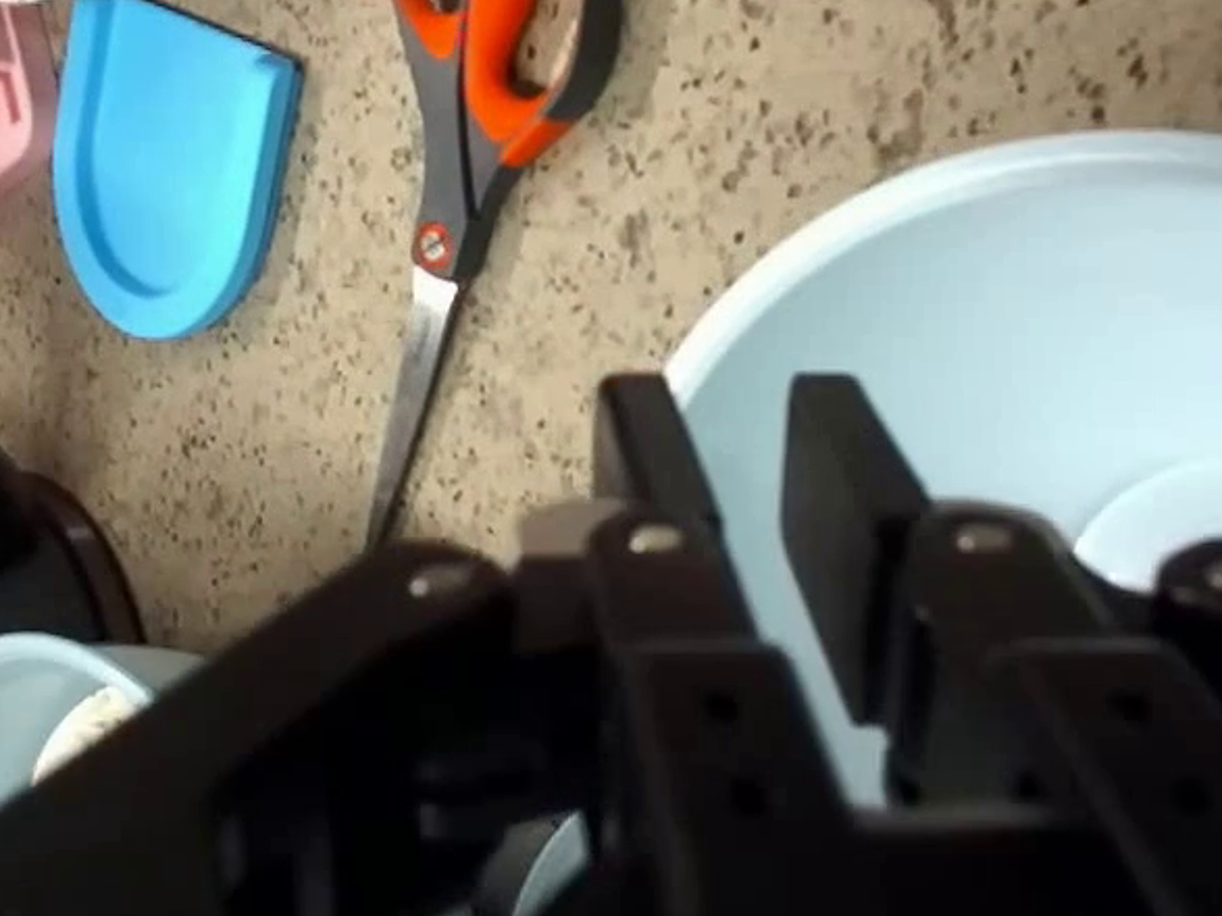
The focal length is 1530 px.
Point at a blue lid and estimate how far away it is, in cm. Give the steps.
Pixel: (180, 94)
Opposite edges: (130, 333), (193, 19)
Size in the image = √((193 − 130)² + (333 − 19)²) = 320 px
True size ≈ 10.2 cm
Depth = focal length × true size ÷ size in the image = 1530 × 10.2 ÷ 320 = 48.8 cm
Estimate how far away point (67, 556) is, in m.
0.517
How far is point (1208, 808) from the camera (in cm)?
8.9
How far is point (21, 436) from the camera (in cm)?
56.9
